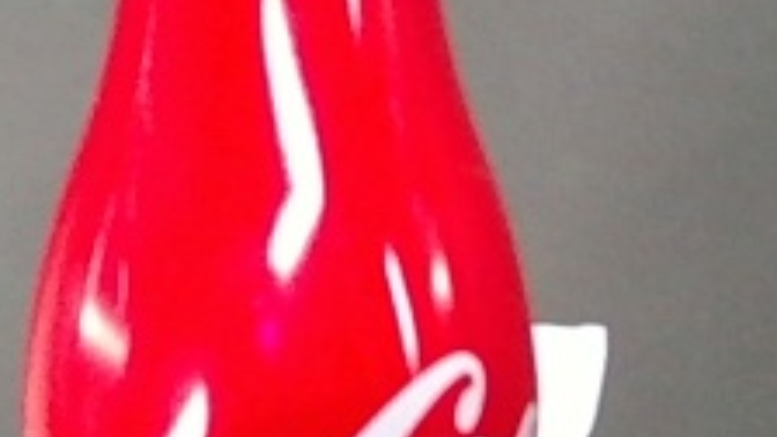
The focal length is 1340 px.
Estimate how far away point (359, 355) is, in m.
0.107
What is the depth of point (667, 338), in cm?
28.9
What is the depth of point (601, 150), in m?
0.284
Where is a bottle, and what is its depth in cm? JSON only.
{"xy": [279, 352], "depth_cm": 10.6}
